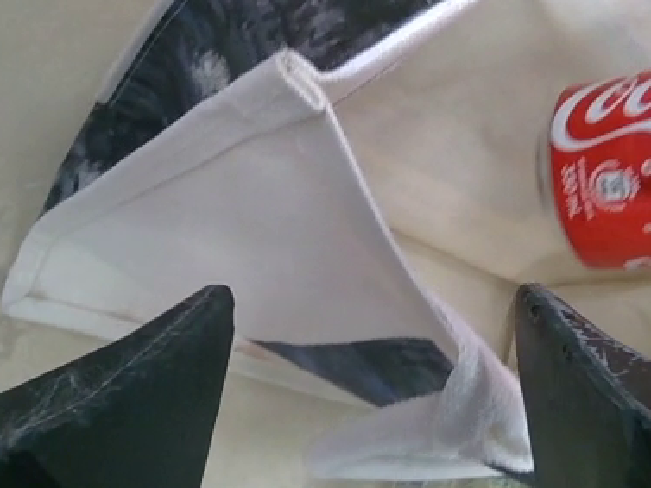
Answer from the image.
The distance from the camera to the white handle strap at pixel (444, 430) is 15.6 cm.
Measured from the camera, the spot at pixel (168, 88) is 33.3 cm away.
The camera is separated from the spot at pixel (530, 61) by 32.3 cm.
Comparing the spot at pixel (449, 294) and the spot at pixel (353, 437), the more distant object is the spot at pixel (449, 294).
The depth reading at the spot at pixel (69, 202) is 29.0 cm.
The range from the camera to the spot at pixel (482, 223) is 44.9 cm.
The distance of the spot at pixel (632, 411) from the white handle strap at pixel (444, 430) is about 8.3 cm.
